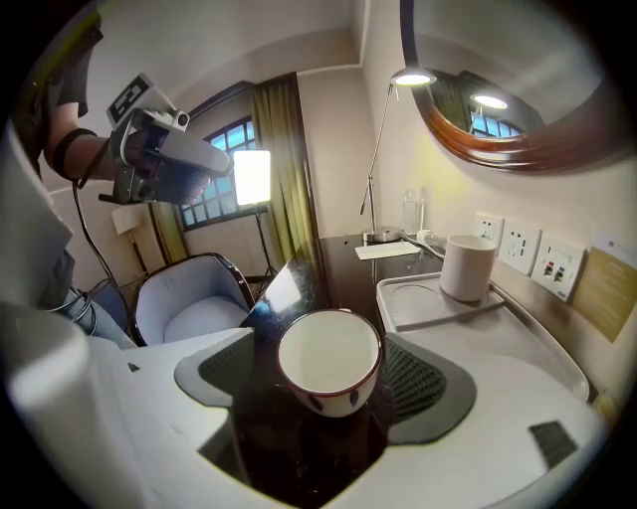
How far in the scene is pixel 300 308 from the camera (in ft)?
0.955

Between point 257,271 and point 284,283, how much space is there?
1695 mm

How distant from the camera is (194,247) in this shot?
193.7 centimetres

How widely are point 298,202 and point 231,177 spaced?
0.947 meters

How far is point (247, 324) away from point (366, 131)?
147.9cm

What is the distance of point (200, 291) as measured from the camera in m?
0.980

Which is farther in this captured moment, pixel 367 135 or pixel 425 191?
pixel 367 135

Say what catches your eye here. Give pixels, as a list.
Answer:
- cup (330, 357)

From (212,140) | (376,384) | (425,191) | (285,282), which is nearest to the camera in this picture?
(376,384)

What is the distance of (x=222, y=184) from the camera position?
153.0 cm

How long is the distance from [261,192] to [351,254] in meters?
0.984

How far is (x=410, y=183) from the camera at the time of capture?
642 millimetres

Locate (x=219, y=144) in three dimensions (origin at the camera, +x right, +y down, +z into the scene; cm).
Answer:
(-118.2, -133.2, 132.2)

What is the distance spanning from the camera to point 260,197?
1.135 meters

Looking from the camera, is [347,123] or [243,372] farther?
[347,123]

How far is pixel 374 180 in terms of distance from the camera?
114.3 cm

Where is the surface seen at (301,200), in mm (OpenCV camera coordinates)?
(-169, -514, 1290)

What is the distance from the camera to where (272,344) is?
21.4 centimetres
